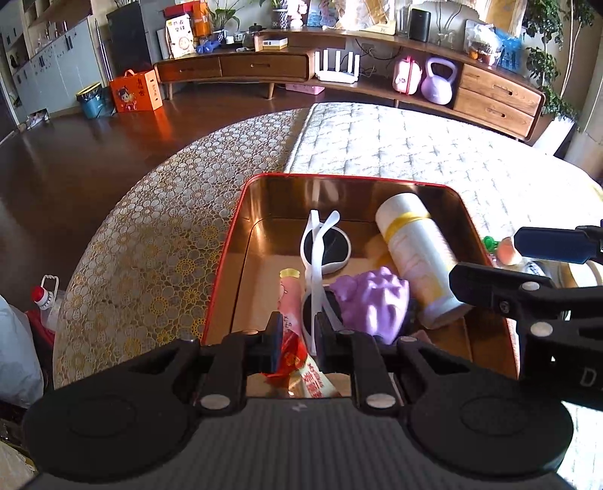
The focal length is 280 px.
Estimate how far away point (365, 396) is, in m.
0.062
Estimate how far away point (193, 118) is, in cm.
153.7
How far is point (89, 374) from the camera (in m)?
0.181
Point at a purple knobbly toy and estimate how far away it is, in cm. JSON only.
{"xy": [373, 298], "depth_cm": 16.2}
